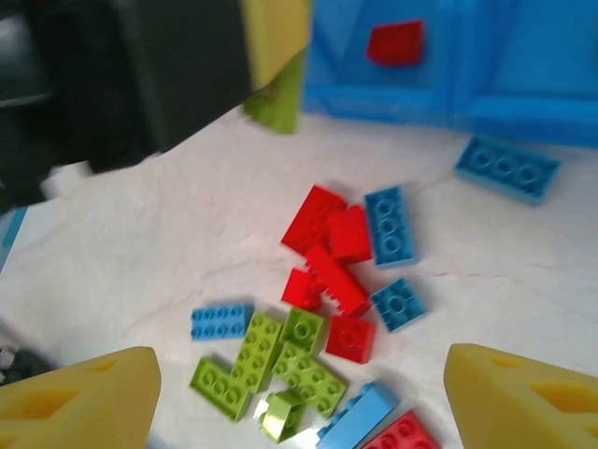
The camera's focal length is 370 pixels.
Prompt: How far away from the viewer does point [355, 381] sit?
Response: 11.8 inches.

Prompt: How far away from the viewer does point [434, 155] sit?
Response: 12.5 inches.

Prompt: How far away from the viewer does point [348, 200] sit?
Response: 13.6 inches.

Prompt: How far away from the viewer does point [371, 410] sit?
Response: 10.2 inches.

Prompt: How far away from the viewer does point [431, 251] sit?
Response: 11.8 inches.

Prompt: How far away from the viewer does point [64, 387] sit?
Response: 2.8 inches.

Prompt: please estimate depth for point [23, 48]
Response: 3.2 inches.

Prompt: If you stretched a string from point [434, 155] straight to point [348, 200], how long would it be?
Response: 3.3 inches.

